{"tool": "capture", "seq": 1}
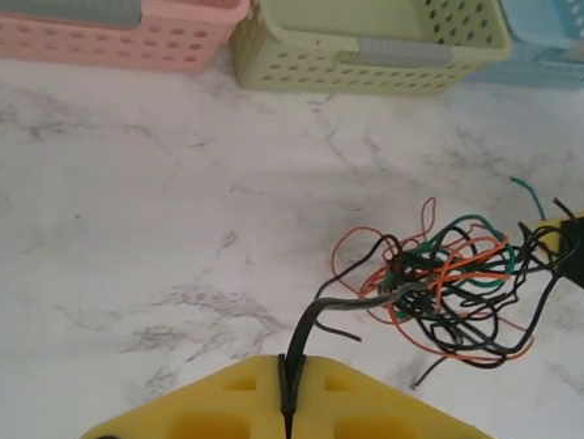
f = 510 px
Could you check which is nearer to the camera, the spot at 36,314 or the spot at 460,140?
The spot at 36,314
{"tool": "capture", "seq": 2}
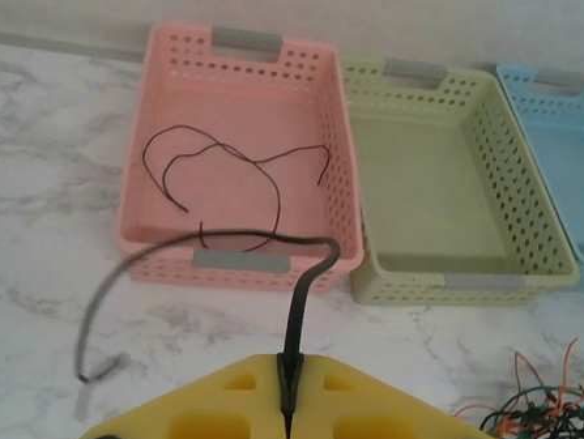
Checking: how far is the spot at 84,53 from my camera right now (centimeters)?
62.7 cm
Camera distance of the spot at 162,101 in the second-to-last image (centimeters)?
36.1 cm
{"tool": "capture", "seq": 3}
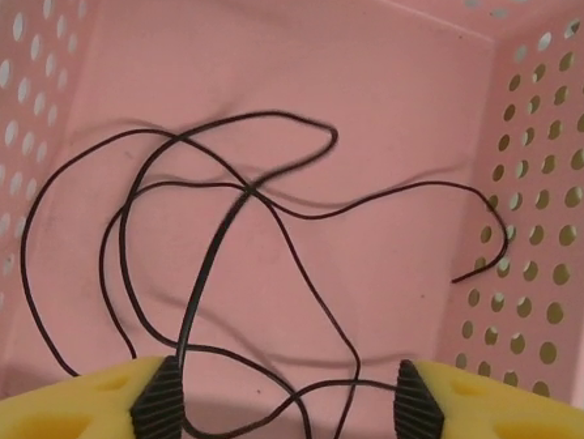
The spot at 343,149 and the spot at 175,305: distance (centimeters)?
10.5 cm
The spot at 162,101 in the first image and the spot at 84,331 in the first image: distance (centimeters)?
16.6 cm
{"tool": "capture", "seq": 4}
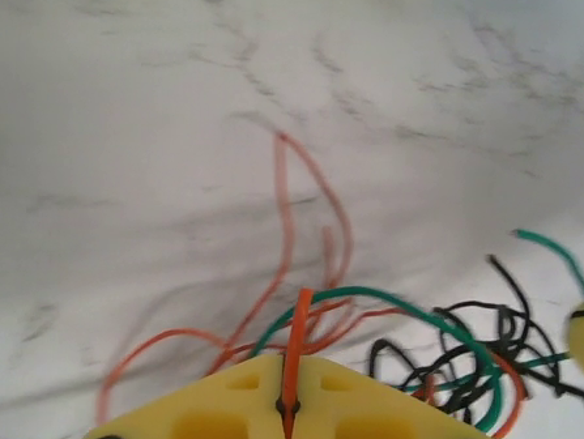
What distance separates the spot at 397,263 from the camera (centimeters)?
22.7 cm
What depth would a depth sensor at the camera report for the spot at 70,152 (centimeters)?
16.8 cm
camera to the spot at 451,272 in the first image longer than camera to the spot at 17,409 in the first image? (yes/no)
Yes
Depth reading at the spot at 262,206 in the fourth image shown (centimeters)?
19.9 cm
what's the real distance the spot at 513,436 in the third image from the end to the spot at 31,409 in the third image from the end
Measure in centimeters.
39.7 cm
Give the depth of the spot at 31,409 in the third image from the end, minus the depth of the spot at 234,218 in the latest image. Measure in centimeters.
20.3 cm
